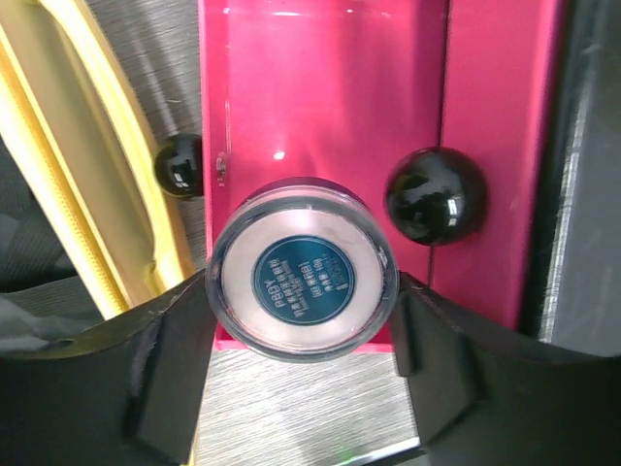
Right now, the glossy magenta box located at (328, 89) is 10.4 centimetres from the gripper tips.
The small round jar sits 3.4 centimetres from the gripper's fingertips.
